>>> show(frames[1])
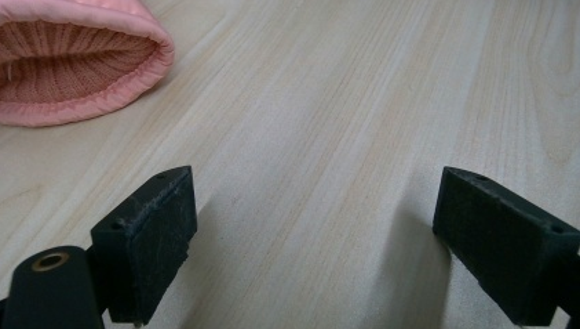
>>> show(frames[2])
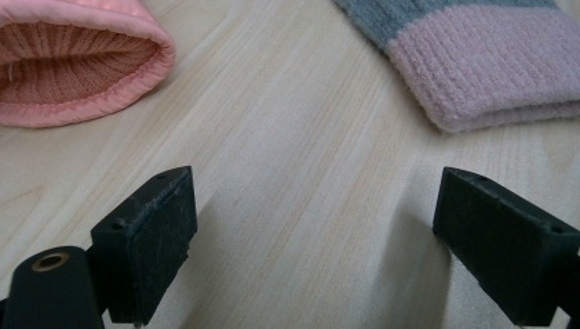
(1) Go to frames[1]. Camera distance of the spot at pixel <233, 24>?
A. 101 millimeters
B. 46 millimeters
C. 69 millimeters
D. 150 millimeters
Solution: D
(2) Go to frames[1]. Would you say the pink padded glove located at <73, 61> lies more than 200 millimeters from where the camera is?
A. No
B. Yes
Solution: A
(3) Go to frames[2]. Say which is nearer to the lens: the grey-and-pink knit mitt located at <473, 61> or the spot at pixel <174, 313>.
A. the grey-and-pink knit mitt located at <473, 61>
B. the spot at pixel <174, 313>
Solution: B
